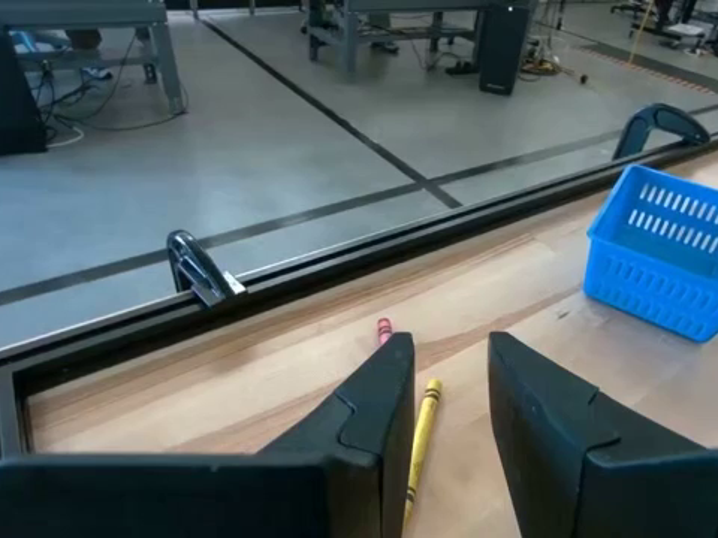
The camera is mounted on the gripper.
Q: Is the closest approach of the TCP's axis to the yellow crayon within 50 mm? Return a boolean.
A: false
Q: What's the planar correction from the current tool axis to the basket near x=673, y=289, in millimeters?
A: Go 165 mm to the right and 65 mm down.
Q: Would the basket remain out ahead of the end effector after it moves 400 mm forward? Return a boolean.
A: false
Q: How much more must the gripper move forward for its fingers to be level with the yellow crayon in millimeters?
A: 140 mm in the pointing direction.
